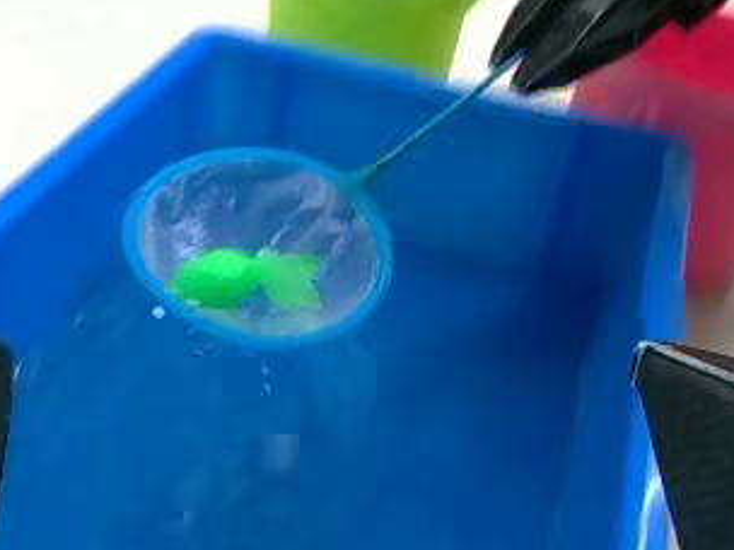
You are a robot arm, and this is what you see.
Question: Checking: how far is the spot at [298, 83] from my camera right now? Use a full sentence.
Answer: The spot at [298, 83] lies at roughly 36.0 centimetres from the camera.

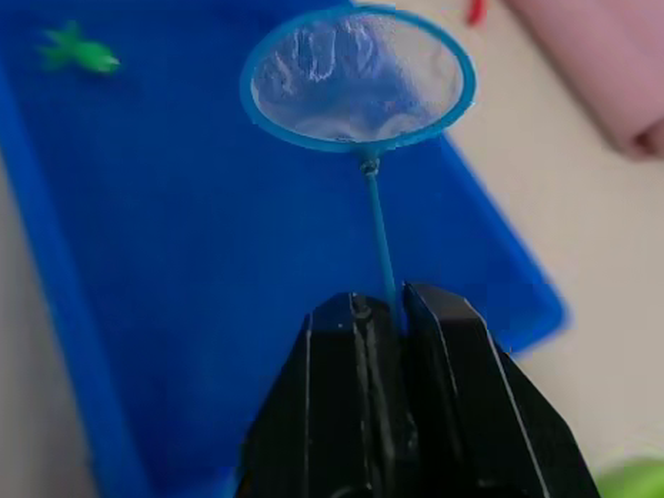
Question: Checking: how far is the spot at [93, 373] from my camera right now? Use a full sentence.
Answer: The spot at [93, 373] lies at roughly 17.0 centimetres from the camera.

